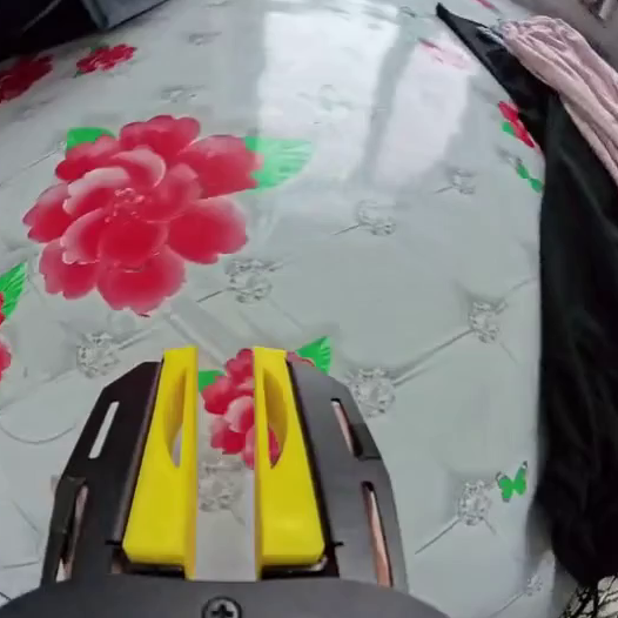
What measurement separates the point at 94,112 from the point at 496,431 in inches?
19.16

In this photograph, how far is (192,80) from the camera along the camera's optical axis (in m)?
0.314

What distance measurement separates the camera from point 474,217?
1.002 feet

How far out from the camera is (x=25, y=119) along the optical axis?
26.8 centimetres

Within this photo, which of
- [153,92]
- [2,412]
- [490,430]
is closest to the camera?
[2,412]

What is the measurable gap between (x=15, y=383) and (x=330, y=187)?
11.93 inches

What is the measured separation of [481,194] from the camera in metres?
0.321

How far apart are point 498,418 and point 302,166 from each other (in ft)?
0.860

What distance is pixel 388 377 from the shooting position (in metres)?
0.233

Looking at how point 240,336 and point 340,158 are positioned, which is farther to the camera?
point 340,158

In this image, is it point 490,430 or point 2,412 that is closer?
point 2,412

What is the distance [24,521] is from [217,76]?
468 mm

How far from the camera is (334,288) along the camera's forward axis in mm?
249

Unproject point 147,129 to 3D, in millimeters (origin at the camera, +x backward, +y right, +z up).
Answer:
(-276, -144, 182)

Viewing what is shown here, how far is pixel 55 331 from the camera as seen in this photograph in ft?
0.645

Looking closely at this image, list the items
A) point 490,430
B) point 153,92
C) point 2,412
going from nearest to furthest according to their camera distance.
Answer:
point 2,412, point 490,430, point 153,92

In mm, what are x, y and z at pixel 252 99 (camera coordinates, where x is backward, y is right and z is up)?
(-311, -45, 220)

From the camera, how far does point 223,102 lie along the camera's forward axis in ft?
0.997

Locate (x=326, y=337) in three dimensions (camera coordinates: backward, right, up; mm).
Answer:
(-234, 12, -20)

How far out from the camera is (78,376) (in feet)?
0.622

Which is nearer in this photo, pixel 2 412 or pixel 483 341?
pixel 2 412

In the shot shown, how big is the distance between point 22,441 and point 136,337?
4.76 inches

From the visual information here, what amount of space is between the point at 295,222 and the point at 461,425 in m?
0.199
